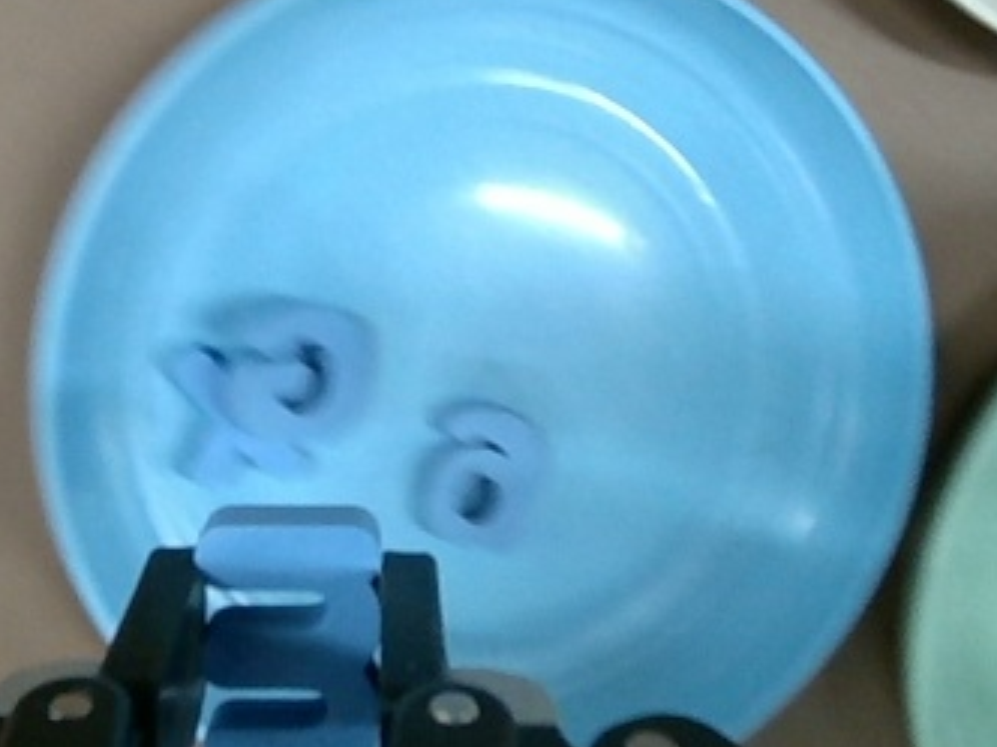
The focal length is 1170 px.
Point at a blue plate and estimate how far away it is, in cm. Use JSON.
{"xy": [599, 223], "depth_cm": 27.8}
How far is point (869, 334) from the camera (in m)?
0.277
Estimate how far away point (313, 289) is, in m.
0.268
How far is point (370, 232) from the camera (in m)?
0.270
